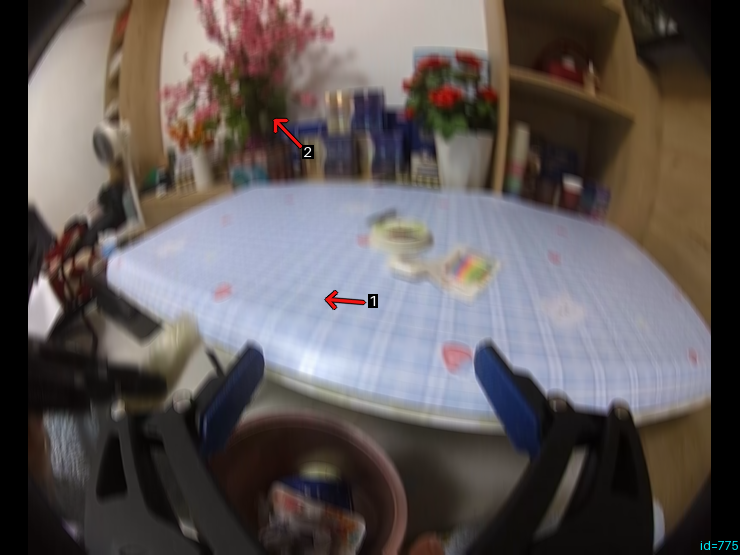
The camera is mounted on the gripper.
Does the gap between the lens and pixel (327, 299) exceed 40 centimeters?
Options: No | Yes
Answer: No
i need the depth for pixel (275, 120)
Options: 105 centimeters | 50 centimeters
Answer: 105 centimeters
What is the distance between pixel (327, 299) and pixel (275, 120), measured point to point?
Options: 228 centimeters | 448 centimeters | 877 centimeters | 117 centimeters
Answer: 117 centimeters
